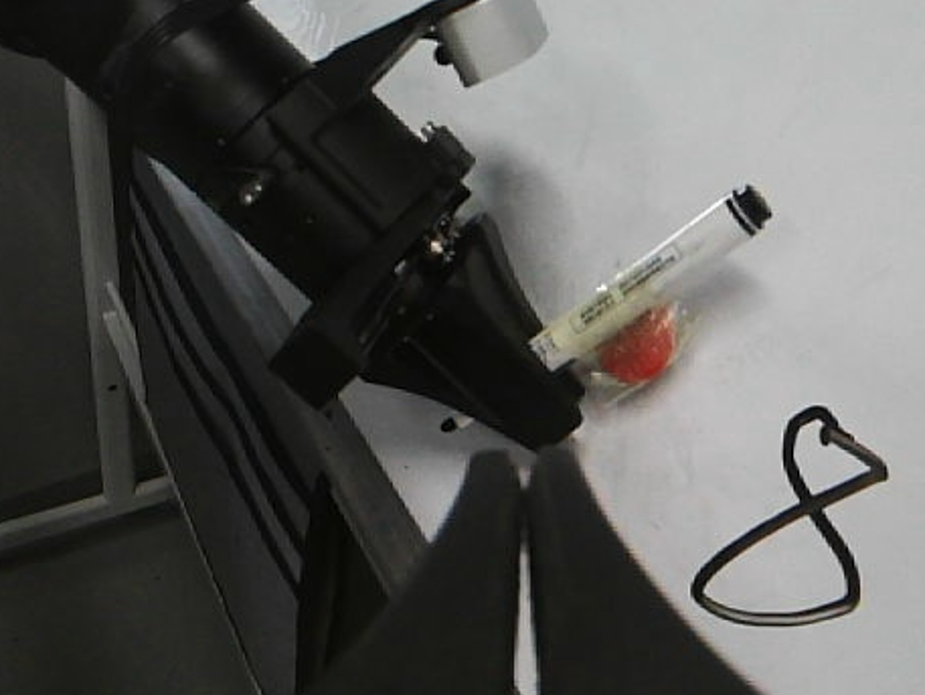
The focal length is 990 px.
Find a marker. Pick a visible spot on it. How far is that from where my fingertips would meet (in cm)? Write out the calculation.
Where the fingertips would meet: at (534, 519), depth ≈ 11.7 cm
Marker: at (725, 225), depth ≈ 31.3 cm
Ahead = object depth − fingertip depth = 31.3 − 11.7 = 19.6 cm
Right of the fingertips ≈ 6.2 cm
Down from the fingertips ≈ -4.0 cm
Straight-line distance = √(ahead² + right² + down²) = √(19.6² + 6.2² + (-4.0)²) = 20.9 cm
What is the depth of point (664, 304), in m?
0.326
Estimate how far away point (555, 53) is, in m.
0.429
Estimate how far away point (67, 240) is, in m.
1.059
